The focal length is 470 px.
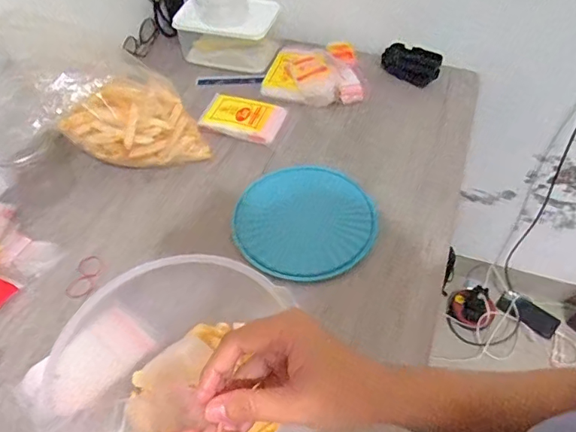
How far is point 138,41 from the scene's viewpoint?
1018 mm

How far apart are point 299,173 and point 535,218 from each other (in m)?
0.79

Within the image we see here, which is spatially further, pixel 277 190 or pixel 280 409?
pixel 277 190

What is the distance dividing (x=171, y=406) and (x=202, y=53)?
723mm

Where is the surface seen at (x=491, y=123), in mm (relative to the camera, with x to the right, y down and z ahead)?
(434, -197, 1013)

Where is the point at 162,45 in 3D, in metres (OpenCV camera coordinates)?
(-0.280, -0.380, 1.060)

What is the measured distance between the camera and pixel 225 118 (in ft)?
2.72

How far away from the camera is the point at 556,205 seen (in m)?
1.15

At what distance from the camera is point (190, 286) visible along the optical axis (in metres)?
0.62

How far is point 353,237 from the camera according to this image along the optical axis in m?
0.67

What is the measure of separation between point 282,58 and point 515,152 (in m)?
0.57

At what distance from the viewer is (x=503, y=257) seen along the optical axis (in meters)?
1.36

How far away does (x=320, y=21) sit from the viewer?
3.301 feet

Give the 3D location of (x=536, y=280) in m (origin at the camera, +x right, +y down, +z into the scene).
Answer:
(0.725, 0.188, 1.383)

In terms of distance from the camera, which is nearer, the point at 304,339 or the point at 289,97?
the point at 304,339

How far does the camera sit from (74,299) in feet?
2.13

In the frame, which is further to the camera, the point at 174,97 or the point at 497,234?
the point at 497,234

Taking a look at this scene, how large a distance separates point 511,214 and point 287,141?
717 mm

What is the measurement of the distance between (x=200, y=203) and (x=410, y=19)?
0.50 metres

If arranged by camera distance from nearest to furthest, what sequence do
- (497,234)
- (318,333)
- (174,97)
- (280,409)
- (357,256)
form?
(280,409) < (318,333) < (357,256) < (174,97) < (497,234)

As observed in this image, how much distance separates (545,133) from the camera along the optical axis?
99.5 cm

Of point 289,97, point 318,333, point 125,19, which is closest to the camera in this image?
point 318,333

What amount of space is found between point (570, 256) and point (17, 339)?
1.29m
